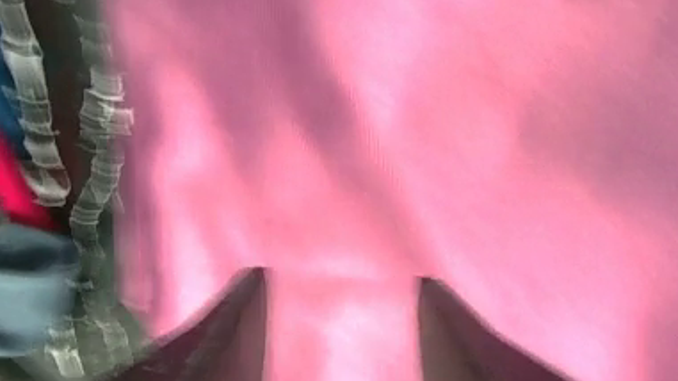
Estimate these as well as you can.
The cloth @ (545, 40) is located 7.4 cm from the end effector's fingertips.
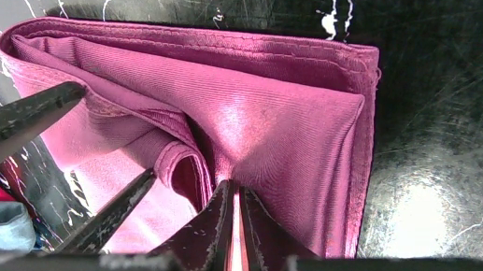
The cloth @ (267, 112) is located 5.2 cm from the end effector's fingertips.
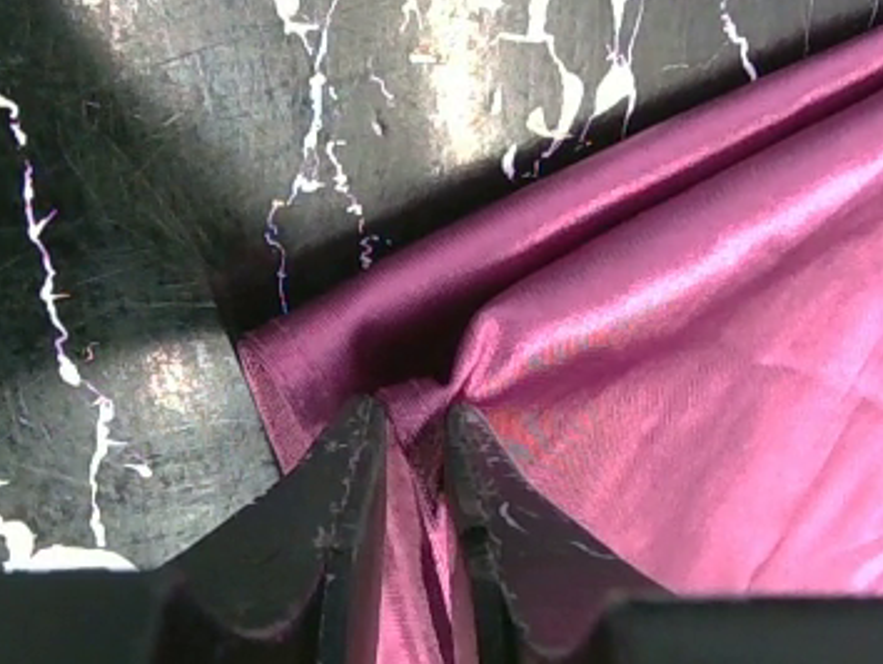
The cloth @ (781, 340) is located 11.0 cm from the end effector's fingertips.
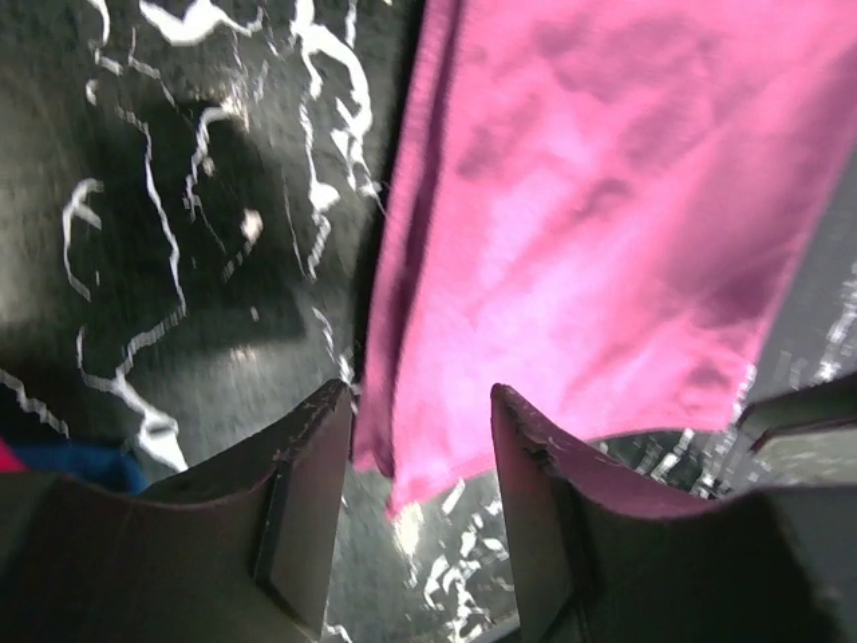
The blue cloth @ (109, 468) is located 8.8 cm from the end effector's fingertips.
